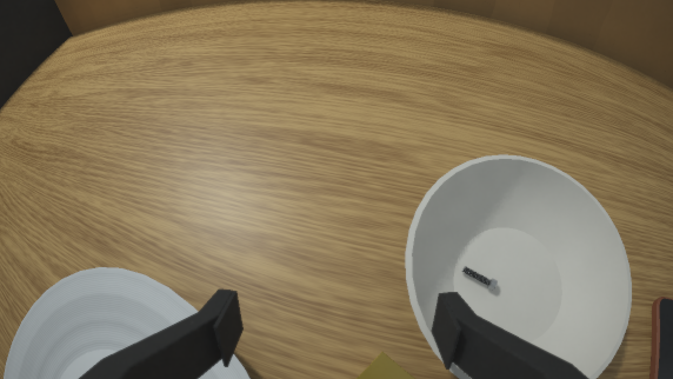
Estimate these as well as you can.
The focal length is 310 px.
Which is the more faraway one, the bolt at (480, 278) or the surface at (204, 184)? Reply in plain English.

Looks like the surface at (204, 184).

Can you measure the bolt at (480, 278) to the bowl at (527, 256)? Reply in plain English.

roughly 3.8 cm

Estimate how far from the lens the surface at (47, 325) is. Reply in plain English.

Close to 13.4 cm.

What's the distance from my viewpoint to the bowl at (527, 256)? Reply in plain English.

15.6 cm.

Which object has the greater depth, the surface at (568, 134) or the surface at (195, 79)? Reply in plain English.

The surface at (195, 79) is more distant.

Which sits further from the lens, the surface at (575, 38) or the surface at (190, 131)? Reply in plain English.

The surface at (575, 38) is further away.

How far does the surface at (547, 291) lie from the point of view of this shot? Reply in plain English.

I'd estimate 14.3 cm.

